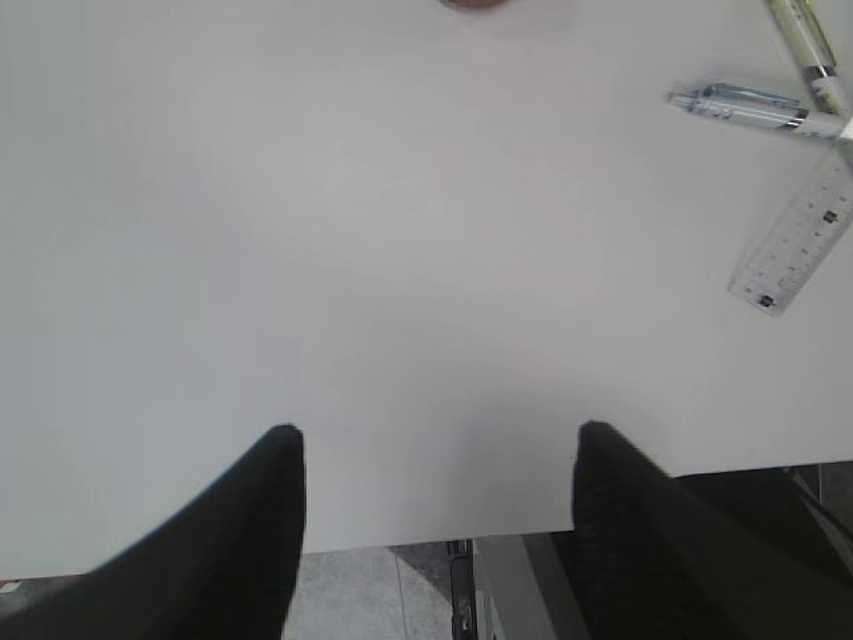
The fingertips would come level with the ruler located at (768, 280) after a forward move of 22 cm.
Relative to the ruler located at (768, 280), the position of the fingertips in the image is lower.
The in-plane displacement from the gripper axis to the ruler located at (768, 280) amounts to 17 cm to the right and 4 cm down.
